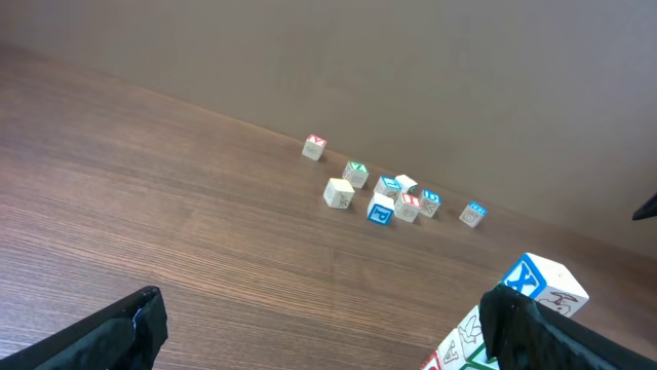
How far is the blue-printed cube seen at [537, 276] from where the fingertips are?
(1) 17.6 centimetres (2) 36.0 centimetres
(1)
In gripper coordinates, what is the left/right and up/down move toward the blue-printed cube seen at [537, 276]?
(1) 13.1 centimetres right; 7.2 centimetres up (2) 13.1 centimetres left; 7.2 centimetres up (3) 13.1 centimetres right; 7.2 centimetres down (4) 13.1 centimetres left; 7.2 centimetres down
(3)
